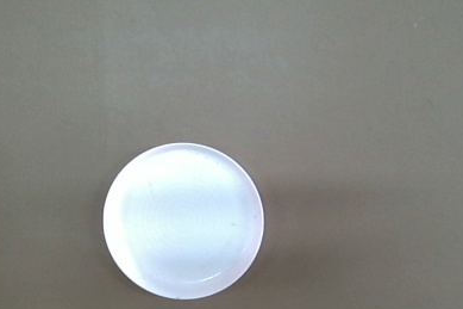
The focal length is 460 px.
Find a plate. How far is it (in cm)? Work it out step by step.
Location: (182, 221)
Edges: (104, 221), (263, 221)
Span in the image = 263 − 104 = 159 px
Actual span ≈ 18.5 cm
Depth = focal length × actual span ÷ span in the image = 460 × 18.5 ÷ 159 = 53.5 cm
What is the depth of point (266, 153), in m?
0.535
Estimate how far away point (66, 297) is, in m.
0.566
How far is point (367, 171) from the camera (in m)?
0.540
